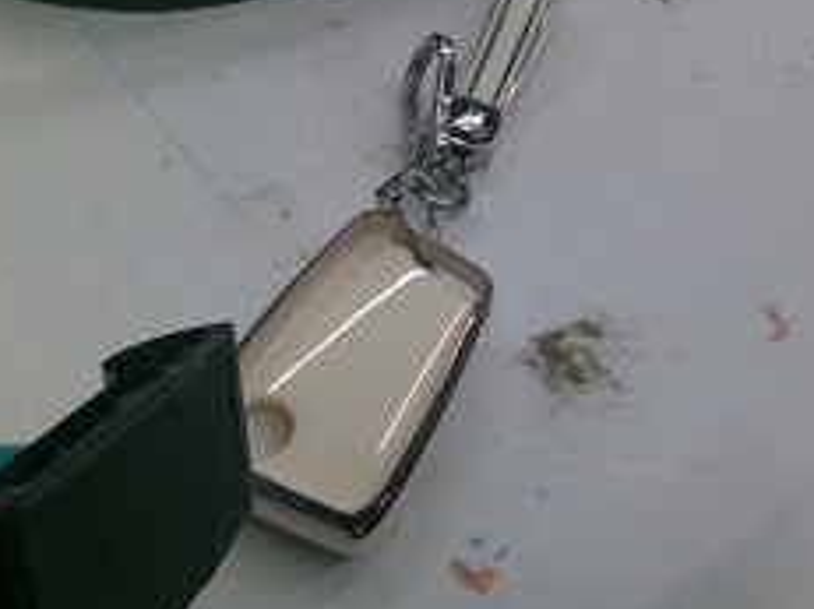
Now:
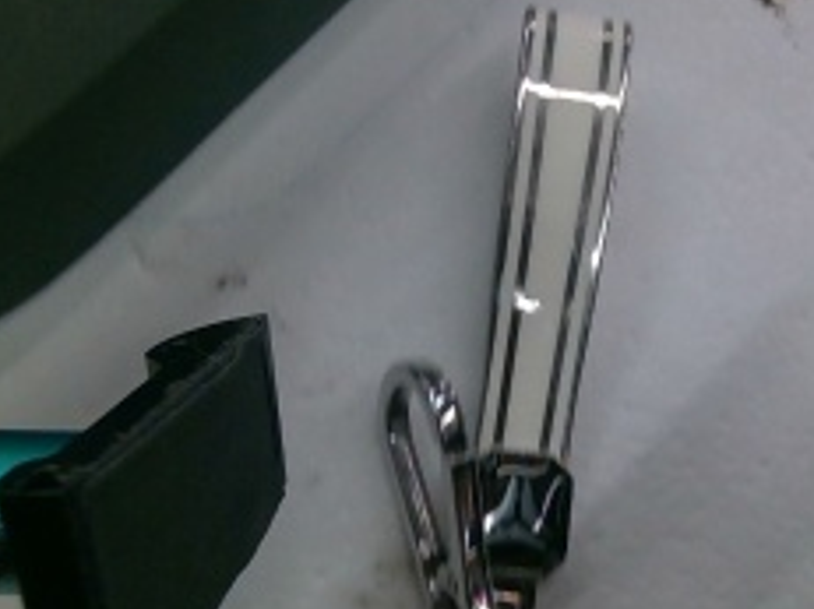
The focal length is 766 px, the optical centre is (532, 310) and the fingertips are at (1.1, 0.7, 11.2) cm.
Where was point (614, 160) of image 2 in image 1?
[554, 0]
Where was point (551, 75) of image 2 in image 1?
out of view
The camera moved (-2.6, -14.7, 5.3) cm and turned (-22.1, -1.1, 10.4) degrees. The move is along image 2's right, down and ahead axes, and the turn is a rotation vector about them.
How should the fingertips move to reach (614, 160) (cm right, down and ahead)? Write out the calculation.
Match in image 1: (554, 0)
Lens distortion: small
Corrected for the turn = (554, 0) rotated by (22.1, 1.1, -10.4) degrees = (472, -431)
Shift in y = -431 - 160 = -591 px
Pixels from centre = -431 - 310 = -741 px
Depth = (focal length × move down - pixels from centre × move ahead) / shift = (766 × (-14.7) - (-741) × 5.3) / (-591) = (-11260.2 - (-3927.3)) / (-591) = -7332.9 / (-591) = 12.4 cm
Right of the camera = (x - centre x) × depth / focal length = (614 - 532) × 12.4 / 766 = 1.3 cm
Down from the camera = (y - centre y) × depth / focal length = (160 - 310) × 12.4 / 766 = -2.4 cm
Offset = (right, down, depth) - fingertips = (1.3, -2.4, 12.4) - (1.1, 0.7, 11.2) = (0.2, -3.1, 1.2) cm
If I closed now, would that point be between the fingertips? no
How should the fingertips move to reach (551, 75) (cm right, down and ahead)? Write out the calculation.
Match in image 1: out of view, so can't triangulate
Depth ≈ 12.9 cm
Right of the camera = (x - centre x) × depth / focal length = (551 - 532) × 12.9 / 766 = 0.3 cm
Down from the camera = (y - centre y) × depth / focal length = (75 - 310) × 12.9 / 766 = -4.0 cm
Offset = (right, down, depth) - fingertips = (0.3, -4.0, 12.9) - (1.1, 0.7, 11.2) = (-0.8, -4.7, 1.7) cm
If I closed now, would that point be between the fingertips? no
